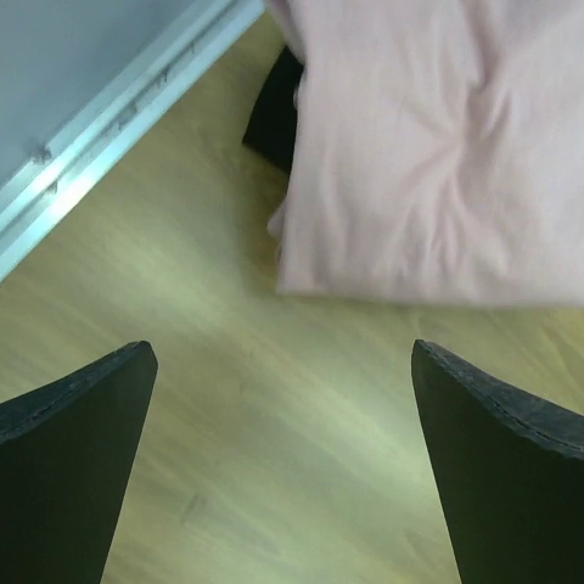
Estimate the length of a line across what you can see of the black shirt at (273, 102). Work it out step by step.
True span ~ 8.5 cm
Edge pixels: (266, 159), (280, 51)
Apparent span = sqrt((280 - 266)**2 + (159 - 51)**2) = 109 px
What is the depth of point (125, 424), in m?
0.125
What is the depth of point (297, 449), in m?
0.363
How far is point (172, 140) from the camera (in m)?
0.342
